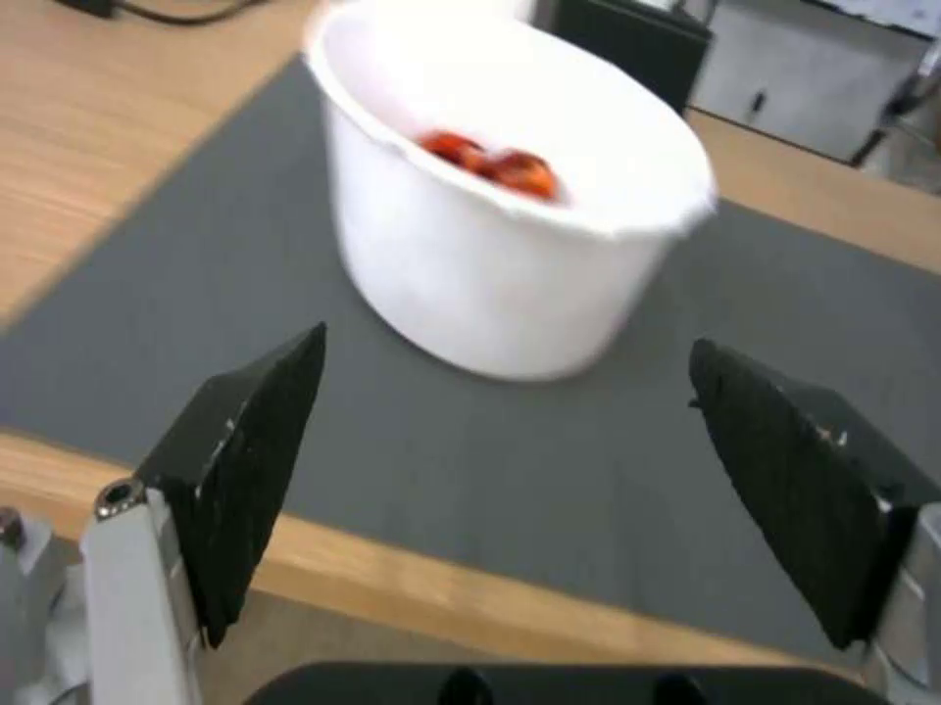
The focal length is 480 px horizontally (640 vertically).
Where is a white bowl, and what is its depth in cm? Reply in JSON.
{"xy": [515, 287], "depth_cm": 21.3}
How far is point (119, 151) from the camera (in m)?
0.306
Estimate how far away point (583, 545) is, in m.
0.214
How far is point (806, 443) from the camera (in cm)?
8.9
